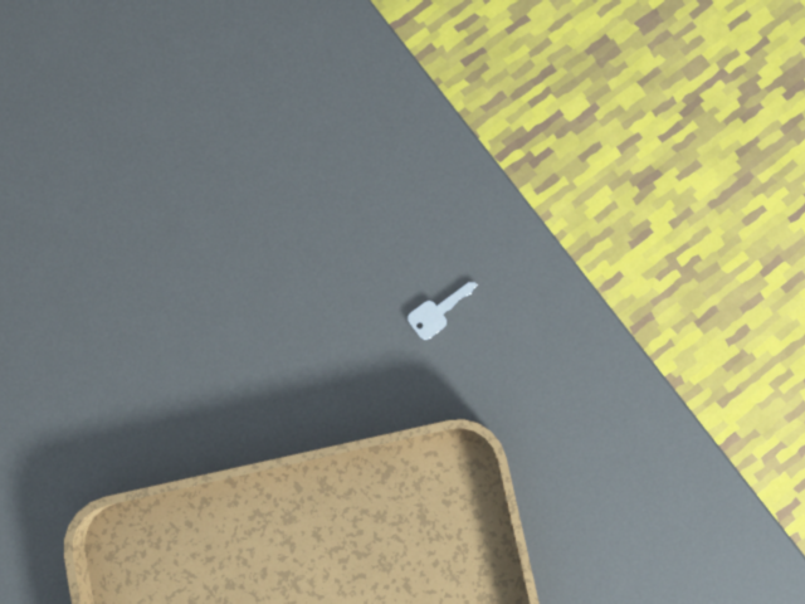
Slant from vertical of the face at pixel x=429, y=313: 90°
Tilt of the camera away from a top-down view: 8°
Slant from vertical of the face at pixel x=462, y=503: 90°
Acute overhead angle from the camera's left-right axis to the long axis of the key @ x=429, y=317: 36°
